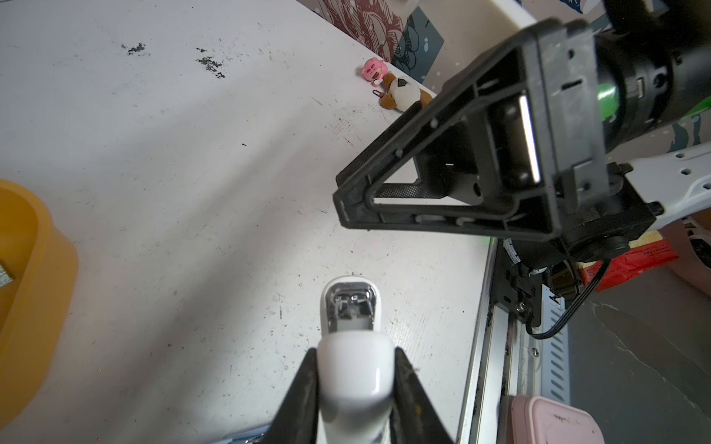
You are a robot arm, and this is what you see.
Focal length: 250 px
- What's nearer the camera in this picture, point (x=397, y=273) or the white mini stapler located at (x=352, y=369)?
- the white mini stapler located at (x=352, y=369)
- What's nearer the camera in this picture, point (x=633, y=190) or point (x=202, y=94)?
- point (x=633, y=190)
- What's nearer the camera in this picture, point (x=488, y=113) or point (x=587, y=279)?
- point (x=488, y=113)
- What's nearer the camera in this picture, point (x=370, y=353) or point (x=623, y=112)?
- point (x=370, y=353)
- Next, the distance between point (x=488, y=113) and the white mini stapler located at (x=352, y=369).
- approx. 9.0 centimeters
